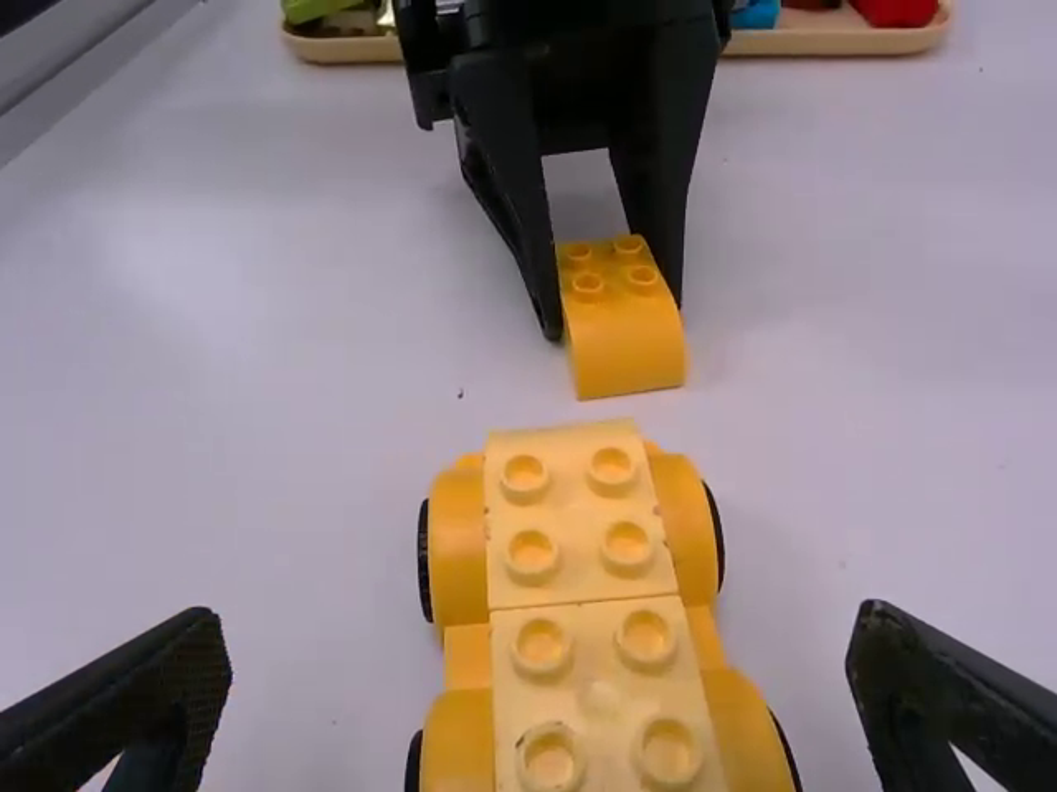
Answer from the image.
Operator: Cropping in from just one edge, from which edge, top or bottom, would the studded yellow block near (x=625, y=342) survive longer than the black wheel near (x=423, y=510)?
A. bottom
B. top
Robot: A.
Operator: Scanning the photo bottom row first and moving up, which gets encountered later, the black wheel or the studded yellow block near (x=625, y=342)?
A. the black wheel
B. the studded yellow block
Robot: B.
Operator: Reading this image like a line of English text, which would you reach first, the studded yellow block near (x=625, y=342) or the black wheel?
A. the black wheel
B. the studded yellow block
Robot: A.
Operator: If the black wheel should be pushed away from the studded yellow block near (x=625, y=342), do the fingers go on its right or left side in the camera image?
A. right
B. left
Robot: A.
